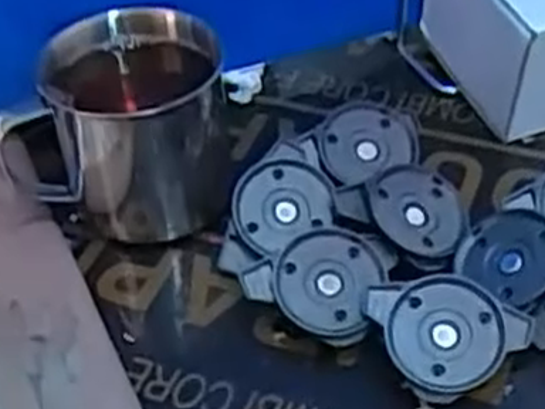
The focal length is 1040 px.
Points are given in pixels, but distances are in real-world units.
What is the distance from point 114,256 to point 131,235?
0.01 m

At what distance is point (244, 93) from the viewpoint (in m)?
0.51

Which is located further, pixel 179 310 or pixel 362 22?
pixel 362 22

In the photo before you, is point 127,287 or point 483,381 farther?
point 127,287

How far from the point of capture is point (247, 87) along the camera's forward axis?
20.07 inches

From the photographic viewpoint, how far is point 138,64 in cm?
45.6

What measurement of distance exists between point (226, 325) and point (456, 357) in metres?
0.09

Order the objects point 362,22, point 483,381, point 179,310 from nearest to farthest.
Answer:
point 483,381 < point 179,310 < point 362,22

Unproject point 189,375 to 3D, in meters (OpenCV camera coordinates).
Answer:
(-0.031, 0.063, 0.381)

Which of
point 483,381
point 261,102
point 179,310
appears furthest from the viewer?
point 261,102

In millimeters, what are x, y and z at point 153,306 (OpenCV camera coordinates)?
(-47, 40, 412)

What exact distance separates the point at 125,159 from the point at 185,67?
0.05 metres

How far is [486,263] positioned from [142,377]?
137mm

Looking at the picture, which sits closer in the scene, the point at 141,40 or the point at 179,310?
the point at 179,310

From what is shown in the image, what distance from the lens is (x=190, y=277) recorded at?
1.395 feet

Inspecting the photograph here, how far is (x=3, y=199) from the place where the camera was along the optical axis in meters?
0.47

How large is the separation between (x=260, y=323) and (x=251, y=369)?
0.02 meters

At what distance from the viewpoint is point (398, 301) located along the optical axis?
0.38 meters

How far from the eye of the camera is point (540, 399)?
36.8 cm

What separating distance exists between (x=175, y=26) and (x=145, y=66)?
0.02m

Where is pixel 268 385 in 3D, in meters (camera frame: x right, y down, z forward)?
(-0.001, 0.066, 0.378)

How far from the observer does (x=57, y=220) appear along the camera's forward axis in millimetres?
444

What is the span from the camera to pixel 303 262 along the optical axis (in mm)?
392
